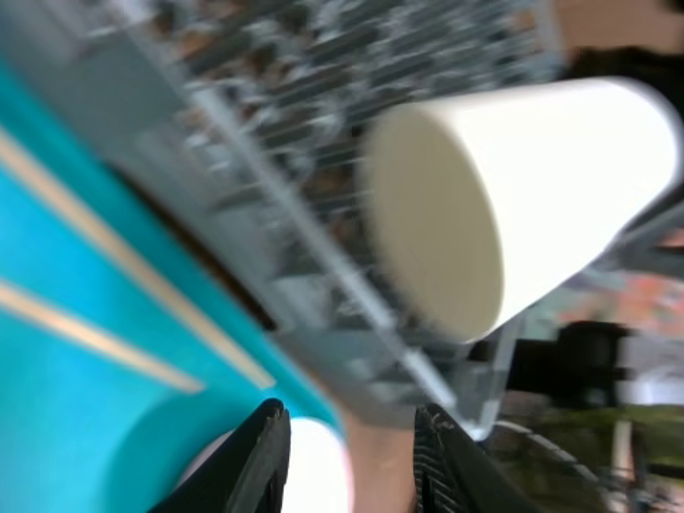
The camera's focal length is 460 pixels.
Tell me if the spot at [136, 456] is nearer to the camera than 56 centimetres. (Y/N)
Y
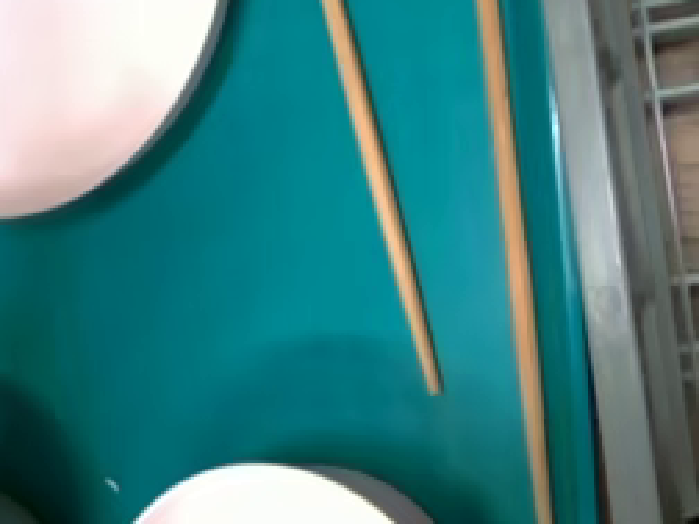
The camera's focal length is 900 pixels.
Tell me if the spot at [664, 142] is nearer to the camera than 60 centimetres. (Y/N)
Y
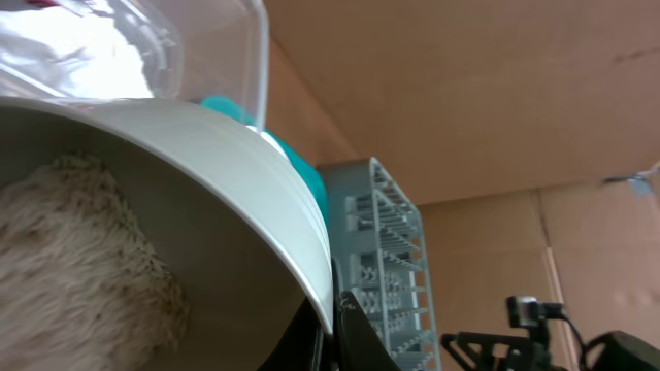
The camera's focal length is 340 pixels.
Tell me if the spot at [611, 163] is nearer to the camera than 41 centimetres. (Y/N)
N
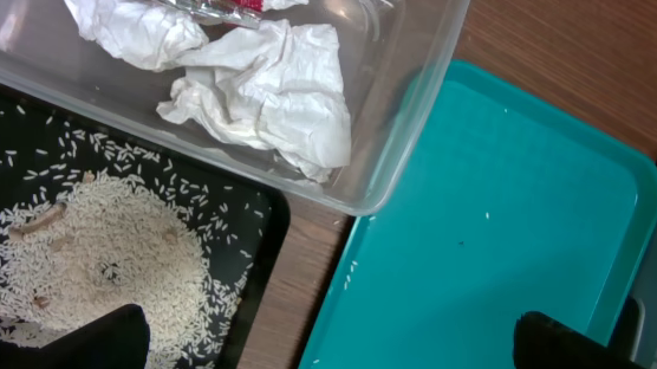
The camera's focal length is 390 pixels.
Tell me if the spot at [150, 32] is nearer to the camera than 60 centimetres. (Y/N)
Y
